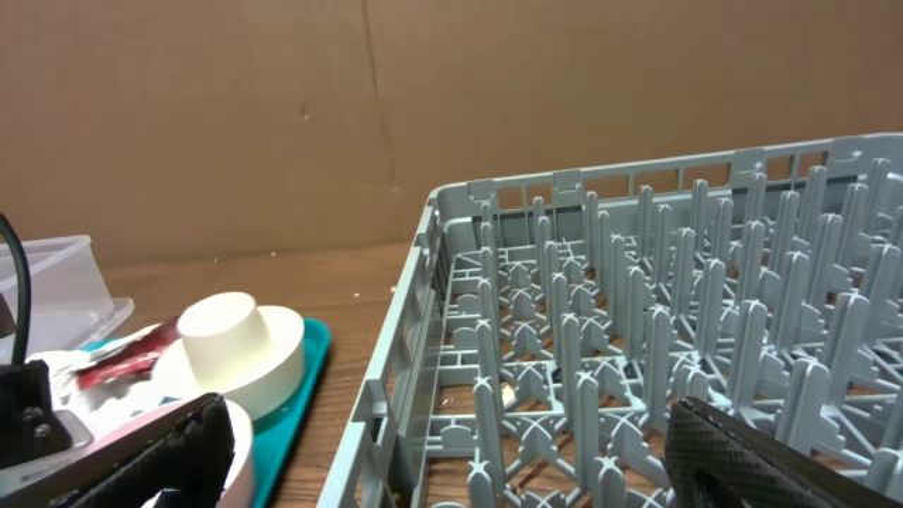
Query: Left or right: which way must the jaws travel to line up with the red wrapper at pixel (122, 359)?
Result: left
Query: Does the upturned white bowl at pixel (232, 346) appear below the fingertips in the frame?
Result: no
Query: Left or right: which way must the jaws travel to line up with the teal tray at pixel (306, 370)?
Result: left
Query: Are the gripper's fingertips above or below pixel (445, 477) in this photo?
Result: above
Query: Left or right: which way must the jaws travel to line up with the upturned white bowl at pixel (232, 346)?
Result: left
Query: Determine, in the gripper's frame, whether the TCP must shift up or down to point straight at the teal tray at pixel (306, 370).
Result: down
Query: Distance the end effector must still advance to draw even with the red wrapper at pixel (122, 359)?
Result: 250 millimeters
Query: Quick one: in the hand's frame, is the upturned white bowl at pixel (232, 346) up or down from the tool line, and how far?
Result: 135 millimeters down
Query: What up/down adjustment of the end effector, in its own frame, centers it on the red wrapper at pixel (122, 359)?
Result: 180 millimeters down
